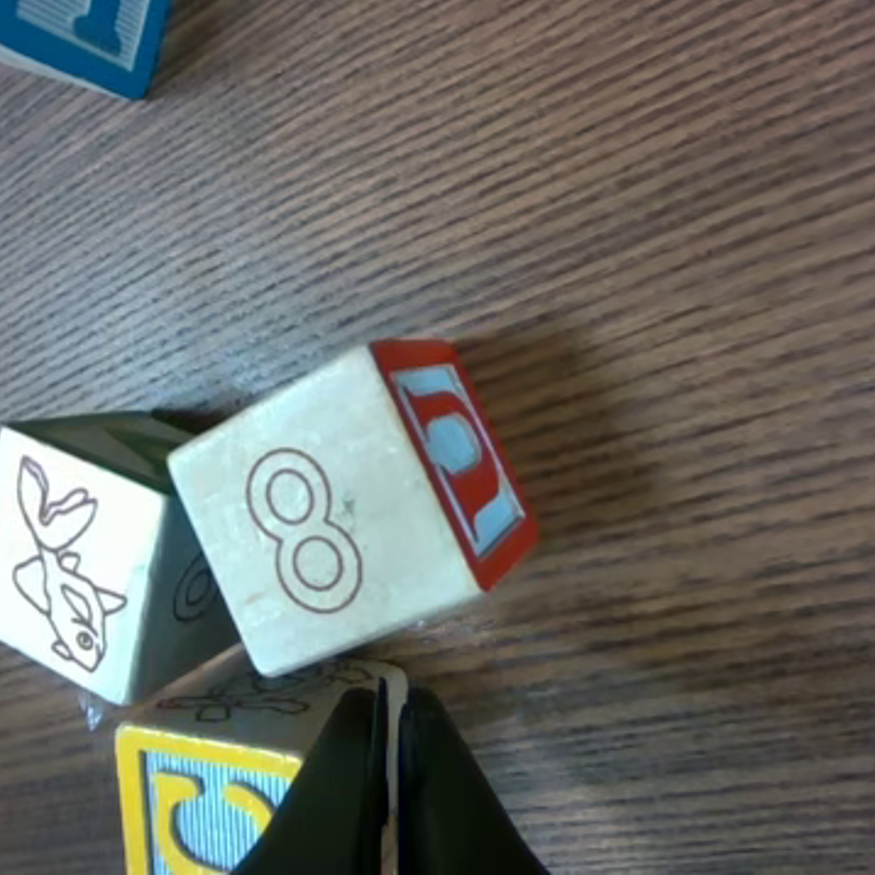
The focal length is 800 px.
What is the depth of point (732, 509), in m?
0.098
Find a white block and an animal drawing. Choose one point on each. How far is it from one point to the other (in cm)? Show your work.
White block: at (358, 509), depth ≈ 8.5 cm
Animal drawing: at (74, 604), depth ≈ 10.3 cm
Gap in the image plane ≈ 4.0 cm
Depth gap = 10.3 − 8.5 = 1.8 cm
Distance = √(gap in the image plane² + depth gap²) = √(4.0² + 1.8²) = 4.4 cm
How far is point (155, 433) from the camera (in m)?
0.119
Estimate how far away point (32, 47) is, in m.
0.105
